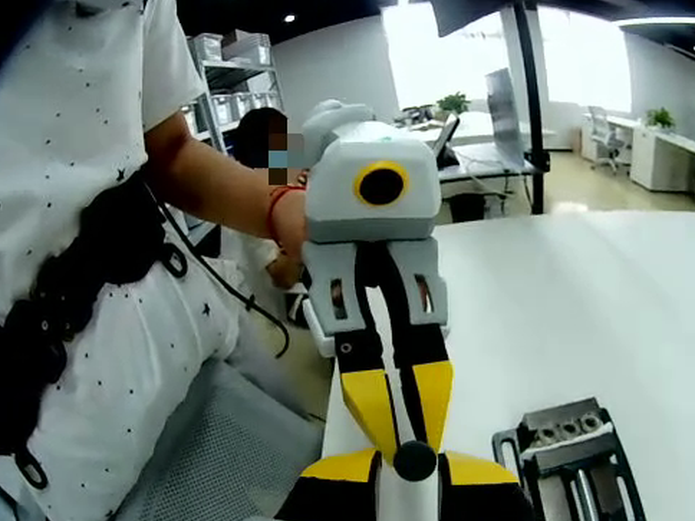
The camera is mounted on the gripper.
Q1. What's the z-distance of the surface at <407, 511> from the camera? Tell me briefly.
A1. Somewhere near 8.2 inches.

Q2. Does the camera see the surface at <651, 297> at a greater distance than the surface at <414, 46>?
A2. Nope.

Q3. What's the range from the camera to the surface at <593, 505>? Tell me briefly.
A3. Roughly 4.7 inches from the viewpoint.

